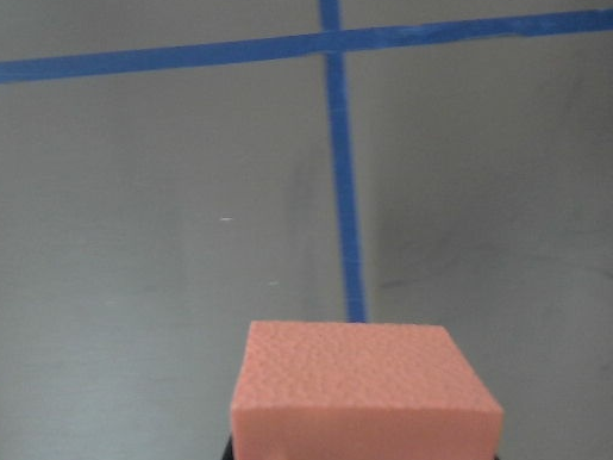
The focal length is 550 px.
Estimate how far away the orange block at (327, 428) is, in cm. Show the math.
True size: about 5.6 cm
Opposite edges: (232, 428), (499, 428)
Size in pixels = 499 - 232 = 267 px
Depth = focal length * true size / size in pixels = 550 * 5.6 / 267 = 11.5 cm
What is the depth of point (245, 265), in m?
0.274
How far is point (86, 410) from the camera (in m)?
0.283
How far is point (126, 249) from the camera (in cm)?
27.2
